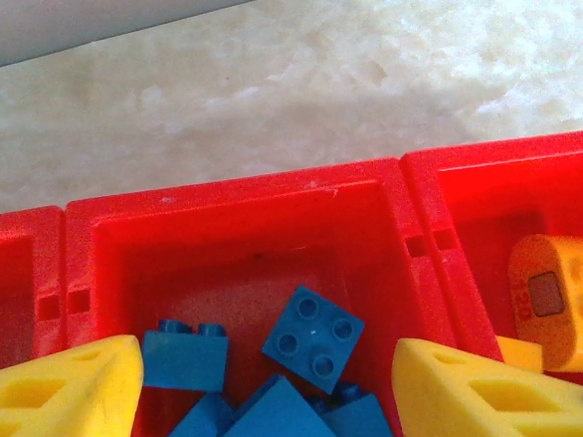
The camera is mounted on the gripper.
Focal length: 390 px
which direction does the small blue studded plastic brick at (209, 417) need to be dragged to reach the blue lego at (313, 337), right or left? Right
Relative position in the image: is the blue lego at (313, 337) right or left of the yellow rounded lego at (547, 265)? Left
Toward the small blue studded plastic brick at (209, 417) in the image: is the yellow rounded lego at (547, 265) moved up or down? Down
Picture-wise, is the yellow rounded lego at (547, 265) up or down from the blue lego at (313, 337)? Up
